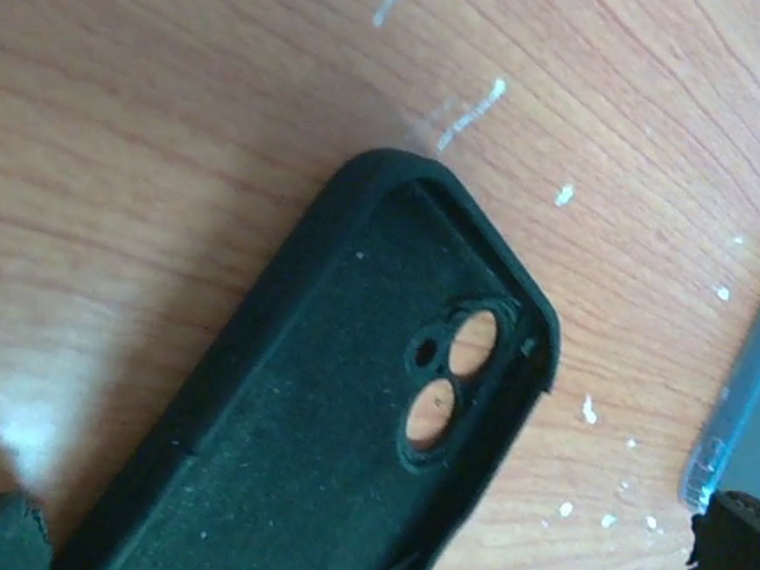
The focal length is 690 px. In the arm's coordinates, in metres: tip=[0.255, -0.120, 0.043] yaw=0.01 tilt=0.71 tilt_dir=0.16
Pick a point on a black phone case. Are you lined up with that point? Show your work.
Black phone case: pixel (264, 542)
Spot straight below the gripper: (256, 444)
Error right in the image ≈ 0.001 m
Error up in the image ≈ -0.021 m
Image right, in the arm's axes = (cos(yaw), sin(yaw)) = (cos(0.01), sin(0.01)) = (1.000, 0.010)
Image up, in the arm's axes = (-sin(yaw), cos(yaw)) = (-0.010, 1.000)
Move = error right · image right + error up · image up = 0.001 · (1.000, 0.010) + (-0.021) · (-0.010, 1.000) = (0.001, -0.021) m
New position = tip + move = (0.255, -0.120) + (0.001, -0.021) = (0.256, -0.141) m
Length of the move = √(0.001² + (-0.021)²) = 0.021 m
Lined up (within 0.02 m)? 0.021 ≥ 0.02, so no
